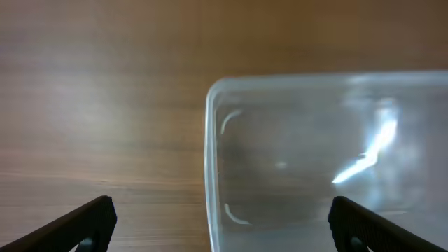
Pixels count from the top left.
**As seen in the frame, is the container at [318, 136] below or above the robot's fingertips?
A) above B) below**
A) above

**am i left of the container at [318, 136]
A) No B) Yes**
B) Yes

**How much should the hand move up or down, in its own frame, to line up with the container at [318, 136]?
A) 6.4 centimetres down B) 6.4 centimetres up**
A) 6.4 centimetres down

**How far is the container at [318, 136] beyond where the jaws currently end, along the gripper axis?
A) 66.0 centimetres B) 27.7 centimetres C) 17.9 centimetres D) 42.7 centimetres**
C) 17.9 centimetres

